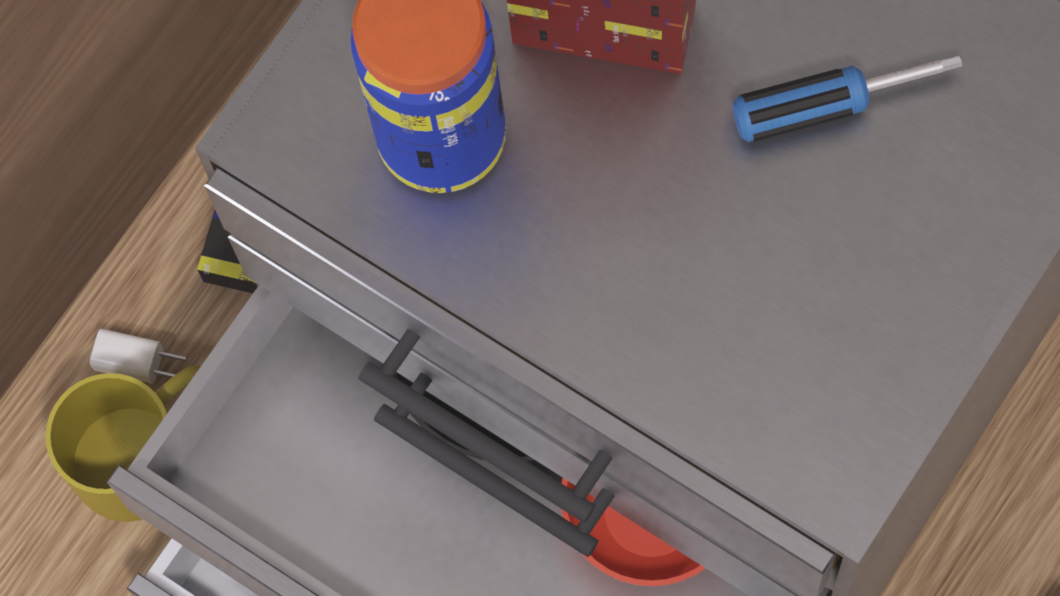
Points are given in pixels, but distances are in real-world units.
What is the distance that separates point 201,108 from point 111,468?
95.1cm

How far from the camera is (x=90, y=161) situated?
2718mm

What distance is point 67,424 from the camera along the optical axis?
179.1cm

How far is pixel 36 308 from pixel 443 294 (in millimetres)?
1335

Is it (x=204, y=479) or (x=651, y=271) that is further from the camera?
(x=204, y=479)

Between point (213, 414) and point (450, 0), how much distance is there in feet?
1.411

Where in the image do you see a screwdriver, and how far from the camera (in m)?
(817,98), 1.405 m

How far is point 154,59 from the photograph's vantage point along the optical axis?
9.009 feet

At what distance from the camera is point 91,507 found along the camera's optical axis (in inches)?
70.92

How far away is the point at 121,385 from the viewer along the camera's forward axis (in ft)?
5.839

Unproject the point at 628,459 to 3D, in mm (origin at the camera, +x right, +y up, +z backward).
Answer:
(49, -80, -1409)

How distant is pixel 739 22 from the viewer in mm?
1446

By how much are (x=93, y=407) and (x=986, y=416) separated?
22.08 inches

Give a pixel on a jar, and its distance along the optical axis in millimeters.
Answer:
[431, 88], 1292 millimeters

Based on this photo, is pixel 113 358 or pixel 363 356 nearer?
pixel 363 356

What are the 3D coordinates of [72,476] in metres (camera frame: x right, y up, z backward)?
(-0.291, -0.113, -1.810)

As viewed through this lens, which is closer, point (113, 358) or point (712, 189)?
point (712, 189)

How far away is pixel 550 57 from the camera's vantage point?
1.445 meters

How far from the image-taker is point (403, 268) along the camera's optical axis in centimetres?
141.5
